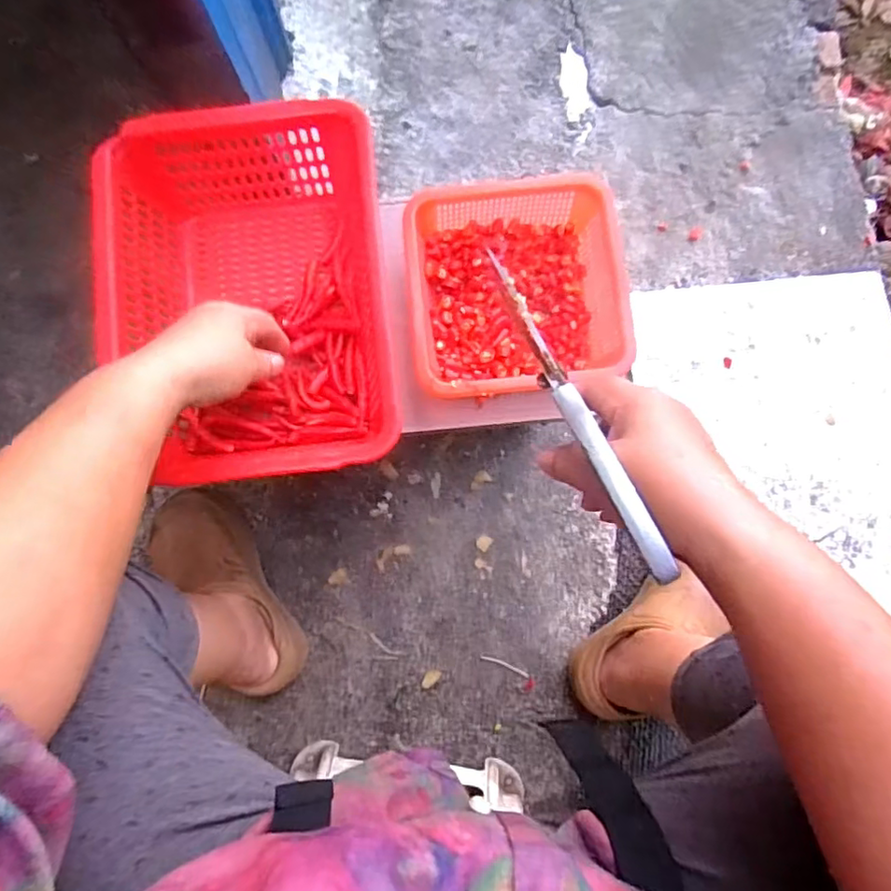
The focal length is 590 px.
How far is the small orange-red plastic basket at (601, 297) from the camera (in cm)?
49.7
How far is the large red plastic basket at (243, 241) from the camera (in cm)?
48.8
